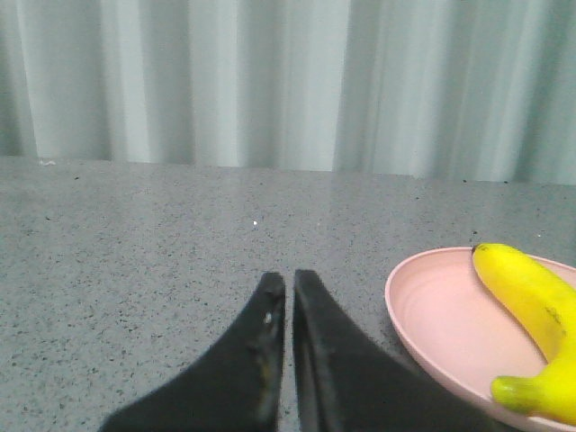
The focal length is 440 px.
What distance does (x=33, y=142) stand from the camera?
0.690 m

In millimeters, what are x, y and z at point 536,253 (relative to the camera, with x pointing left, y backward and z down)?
(-271, -489, 60)

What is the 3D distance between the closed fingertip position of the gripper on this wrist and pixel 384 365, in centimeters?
5.0

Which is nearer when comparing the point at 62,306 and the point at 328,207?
the point at 62,306

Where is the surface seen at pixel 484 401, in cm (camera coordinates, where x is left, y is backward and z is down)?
(-10.9, -24.9, 11.3)

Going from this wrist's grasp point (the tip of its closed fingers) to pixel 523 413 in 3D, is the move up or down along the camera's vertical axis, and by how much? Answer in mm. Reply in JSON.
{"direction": "down", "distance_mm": 80}

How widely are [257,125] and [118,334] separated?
437 millimetres

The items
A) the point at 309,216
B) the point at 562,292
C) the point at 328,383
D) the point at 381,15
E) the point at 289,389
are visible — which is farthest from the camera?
the point at 381,15

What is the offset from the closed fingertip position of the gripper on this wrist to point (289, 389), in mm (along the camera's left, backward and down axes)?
(-1, -167, 88)

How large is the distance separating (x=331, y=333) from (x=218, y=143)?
2.118 feet

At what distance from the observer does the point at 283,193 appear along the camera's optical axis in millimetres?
610

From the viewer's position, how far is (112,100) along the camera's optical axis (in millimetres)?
677

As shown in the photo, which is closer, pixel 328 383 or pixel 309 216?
pixel 328 383

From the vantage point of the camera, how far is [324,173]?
2.334 ft

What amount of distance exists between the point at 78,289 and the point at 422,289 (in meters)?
0.287

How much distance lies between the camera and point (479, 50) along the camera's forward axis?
0.652 metres

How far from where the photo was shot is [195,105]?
0.684m

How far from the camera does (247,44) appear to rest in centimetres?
65.1

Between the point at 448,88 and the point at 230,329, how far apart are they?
666 mm

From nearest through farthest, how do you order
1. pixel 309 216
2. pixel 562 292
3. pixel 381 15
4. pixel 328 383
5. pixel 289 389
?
pixel 328 383 → pixel 289 389 → pixel 562 292 → pixel 309 216 → pixel 381 15

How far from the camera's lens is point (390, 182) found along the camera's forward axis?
0.689m

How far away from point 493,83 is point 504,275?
0.409 metres

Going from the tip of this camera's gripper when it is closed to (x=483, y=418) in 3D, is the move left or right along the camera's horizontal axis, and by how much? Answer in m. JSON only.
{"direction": "right", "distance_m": 0.023}

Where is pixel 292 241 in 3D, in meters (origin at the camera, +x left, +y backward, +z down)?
(-0.005, -0.475, 0.047)

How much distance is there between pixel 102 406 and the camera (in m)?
0.259

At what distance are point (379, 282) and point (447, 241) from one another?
0.136m

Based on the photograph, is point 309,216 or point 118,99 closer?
point 309,216
